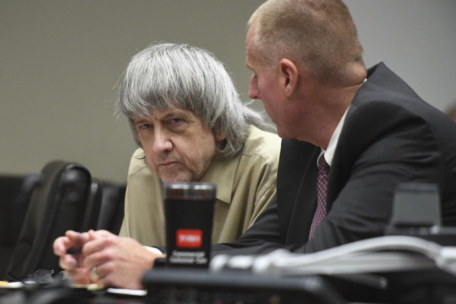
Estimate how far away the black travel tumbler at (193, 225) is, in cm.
501.6
